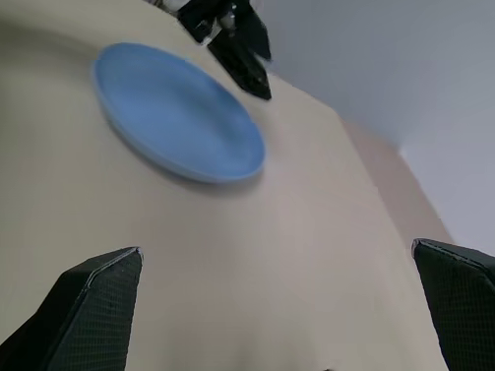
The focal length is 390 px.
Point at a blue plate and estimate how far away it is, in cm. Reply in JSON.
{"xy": [167, 107], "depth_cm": 39.6}
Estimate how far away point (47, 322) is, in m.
0.063
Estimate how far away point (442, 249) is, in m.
0.089
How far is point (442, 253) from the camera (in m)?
0.088
